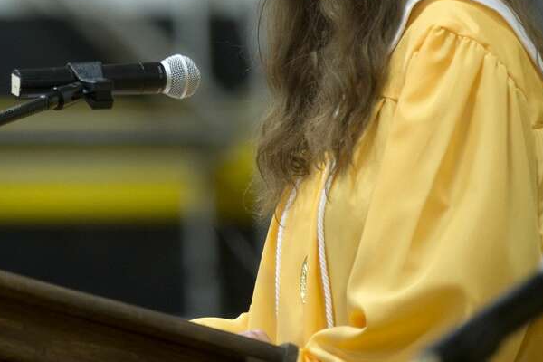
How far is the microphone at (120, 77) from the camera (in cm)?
677.9
